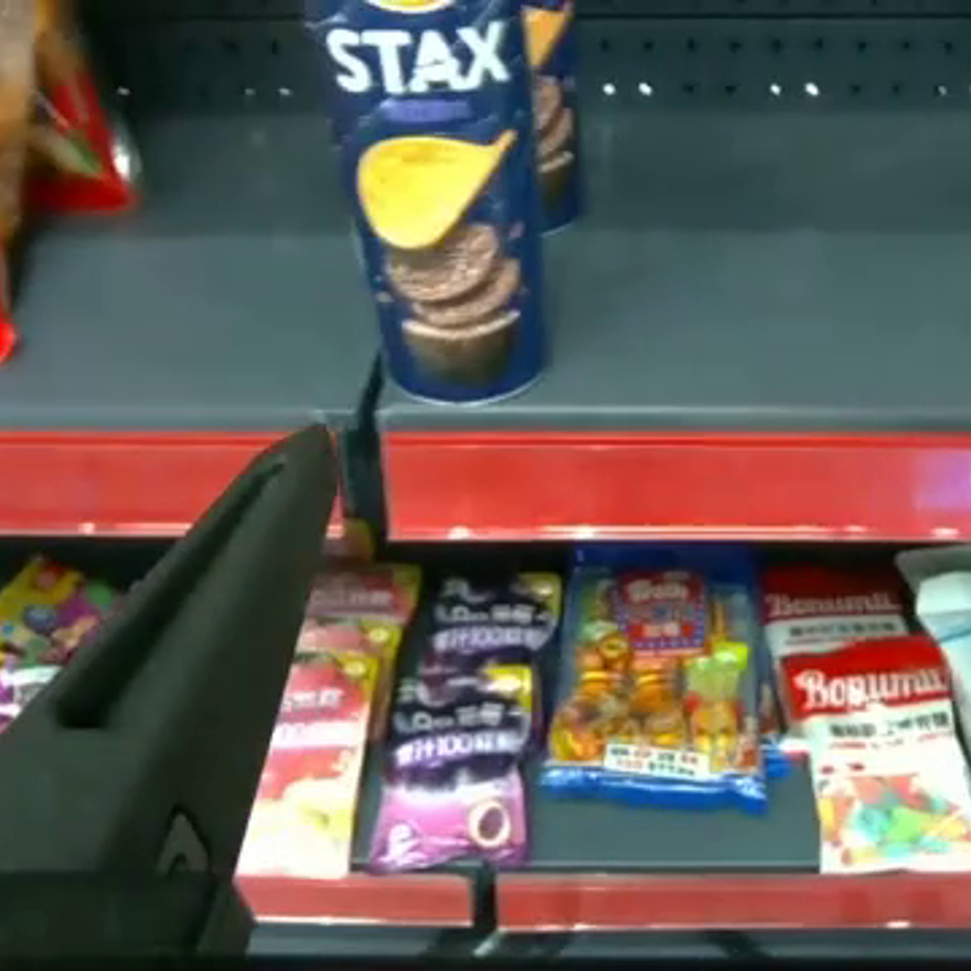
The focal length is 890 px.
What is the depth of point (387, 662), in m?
0.700
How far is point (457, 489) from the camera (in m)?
0.324
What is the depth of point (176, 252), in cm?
41.8
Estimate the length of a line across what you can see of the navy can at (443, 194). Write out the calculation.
True size ≈ 5.8 cm
Endpoints: (354, 206), (536, 183)
Size in the image = √((536 − 354)² + (206 − 183)²) = 183 px
